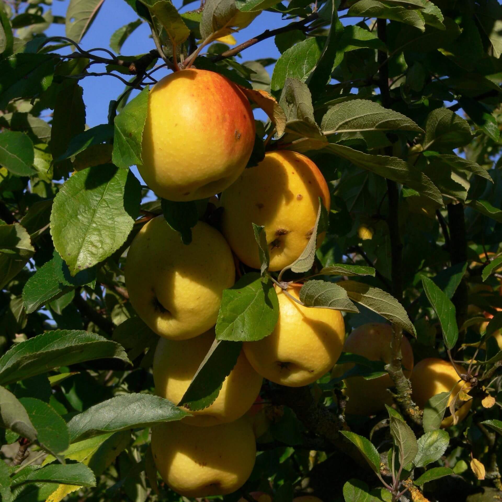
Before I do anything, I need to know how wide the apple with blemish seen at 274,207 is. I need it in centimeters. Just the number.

7.8

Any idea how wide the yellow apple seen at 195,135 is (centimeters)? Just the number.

7.5

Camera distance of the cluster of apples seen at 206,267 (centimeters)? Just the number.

50.9

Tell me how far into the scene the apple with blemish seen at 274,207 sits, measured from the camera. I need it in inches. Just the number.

20.1

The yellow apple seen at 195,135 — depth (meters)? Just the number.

0.454

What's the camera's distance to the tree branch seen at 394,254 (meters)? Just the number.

0.690

